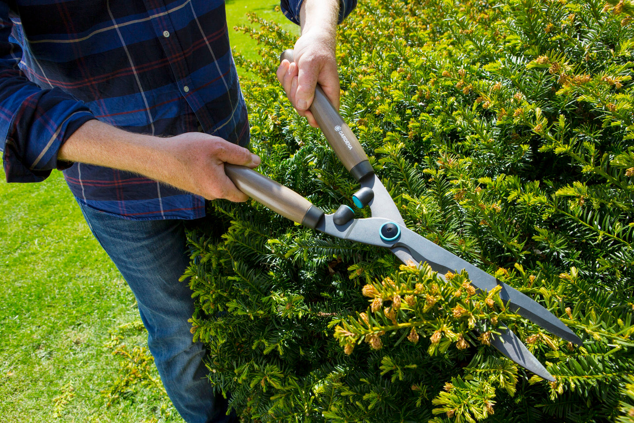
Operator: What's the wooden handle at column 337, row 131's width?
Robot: 3.4 cm
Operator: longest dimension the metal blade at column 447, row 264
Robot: 32.7 cm
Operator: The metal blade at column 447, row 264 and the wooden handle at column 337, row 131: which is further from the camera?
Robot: the wooden handle
